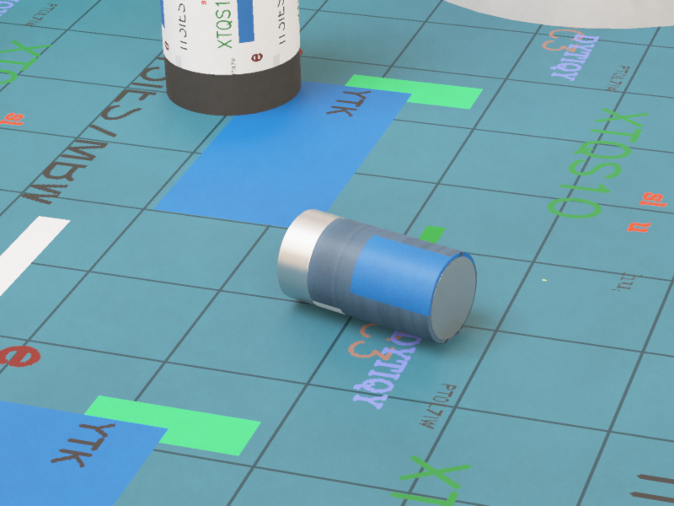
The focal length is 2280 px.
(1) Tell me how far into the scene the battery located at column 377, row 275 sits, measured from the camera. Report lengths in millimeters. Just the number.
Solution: 620
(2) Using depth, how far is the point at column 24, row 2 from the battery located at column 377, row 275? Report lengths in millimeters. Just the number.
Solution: 283
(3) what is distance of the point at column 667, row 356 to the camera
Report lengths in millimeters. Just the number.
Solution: 618
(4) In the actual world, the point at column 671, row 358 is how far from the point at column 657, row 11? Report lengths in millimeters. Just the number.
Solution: 229
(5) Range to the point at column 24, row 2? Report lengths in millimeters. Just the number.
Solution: 852
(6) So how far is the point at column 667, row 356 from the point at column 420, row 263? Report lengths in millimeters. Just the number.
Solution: 71
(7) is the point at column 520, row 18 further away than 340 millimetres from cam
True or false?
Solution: true
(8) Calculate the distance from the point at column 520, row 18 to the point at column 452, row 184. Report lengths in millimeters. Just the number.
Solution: 132
